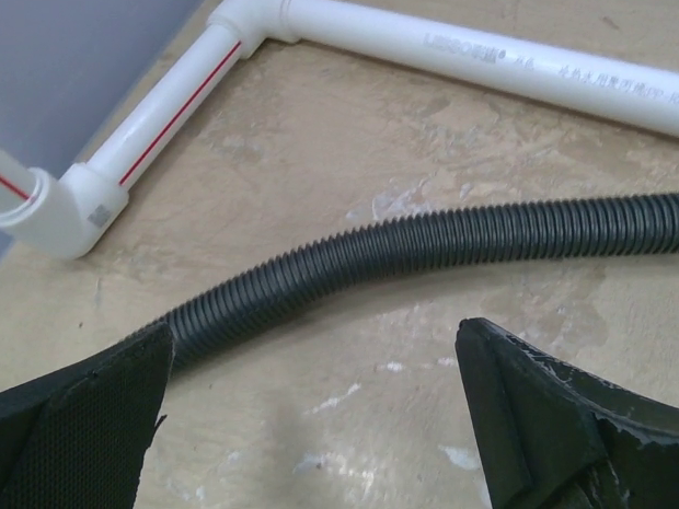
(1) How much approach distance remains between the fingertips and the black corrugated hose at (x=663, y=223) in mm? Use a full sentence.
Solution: The gripper's remaining advance to be level with the black corrugated hose at (x=663, y=223) is 47 mm.
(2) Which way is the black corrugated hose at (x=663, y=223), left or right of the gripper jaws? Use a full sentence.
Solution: Horizontally, the black corrugated hose at (x=663, y=223) is offset from the gripper to the right.
